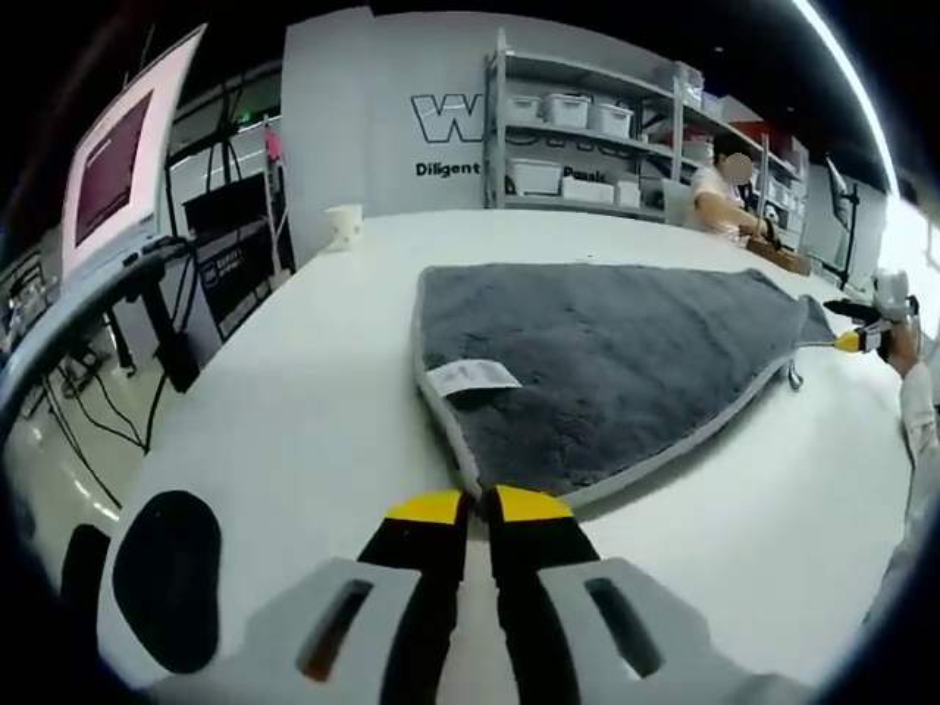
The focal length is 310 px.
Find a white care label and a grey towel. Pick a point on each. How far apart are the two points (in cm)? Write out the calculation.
White care label: pixel (461, 375), depth ≈ 18.4 cm
Grey towel: pixel (635, 360), depth ≈ 21.6 cm
Difference across the image ≈ 13.0 cm
Depth difference = 21.6 - 18.4 = 3.2 cm
Straight-line distance = sqrt(difference across the image^2 + depth difference^2) = sqrt(13.0^2 + 3.2^2) = 13.4 cm
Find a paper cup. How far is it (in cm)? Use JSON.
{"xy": [344, 219], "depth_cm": 49.0}
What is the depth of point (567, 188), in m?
2.08
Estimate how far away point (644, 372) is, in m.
0.20
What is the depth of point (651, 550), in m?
0.10
